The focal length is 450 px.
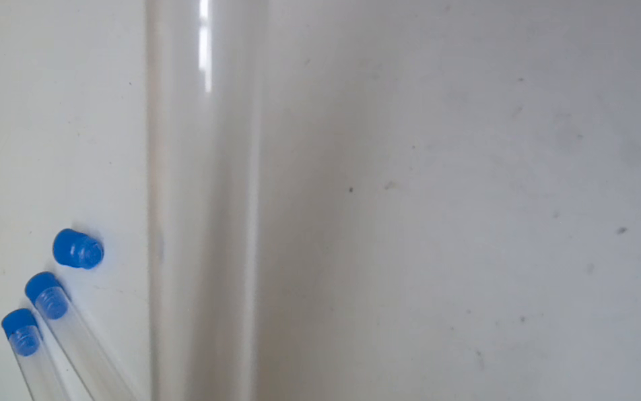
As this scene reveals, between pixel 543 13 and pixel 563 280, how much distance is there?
2.33 inches

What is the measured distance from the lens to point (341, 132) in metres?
0.145

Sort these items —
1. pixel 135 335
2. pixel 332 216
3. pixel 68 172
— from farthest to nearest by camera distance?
pixel 68 172 > pixel 135 335 > pixel 332 216

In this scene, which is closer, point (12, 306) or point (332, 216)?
point (332, 216)

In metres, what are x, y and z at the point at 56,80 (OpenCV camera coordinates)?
(-0.136, -0.059, 0.213)

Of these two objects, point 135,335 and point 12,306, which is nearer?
point 135,335

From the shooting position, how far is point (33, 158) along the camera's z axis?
0.217 meters

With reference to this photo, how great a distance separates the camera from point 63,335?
0.194m

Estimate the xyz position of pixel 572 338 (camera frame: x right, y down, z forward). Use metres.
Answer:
(0.054, 0.030, 0.118)

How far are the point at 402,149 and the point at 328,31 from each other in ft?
0.143

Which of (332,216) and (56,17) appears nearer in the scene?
(332,216)

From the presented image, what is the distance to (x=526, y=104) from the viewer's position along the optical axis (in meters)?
0.127

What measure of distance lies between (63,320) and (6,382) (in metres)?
0.069

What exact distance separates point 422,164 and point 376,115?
19mm

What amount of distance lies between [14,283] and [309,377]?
18.2cm

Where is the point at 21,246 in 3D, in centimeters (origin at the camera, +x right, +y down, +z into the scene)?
(-16.4, 2.3, 21.7)

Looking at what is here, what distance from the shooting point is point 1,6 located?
24.5cm

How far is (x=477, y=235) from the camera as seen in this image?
12.8cm

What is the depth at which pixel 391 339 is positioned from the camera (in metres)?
0.134

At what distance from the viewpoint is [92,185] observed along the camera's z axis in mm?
194

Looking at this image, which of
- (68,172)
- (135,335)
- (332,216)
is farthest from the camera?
(68,172)

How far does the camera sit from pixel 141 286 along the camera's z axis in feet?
0.578

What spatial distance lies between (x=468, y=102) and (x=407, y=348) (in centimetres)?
6.3
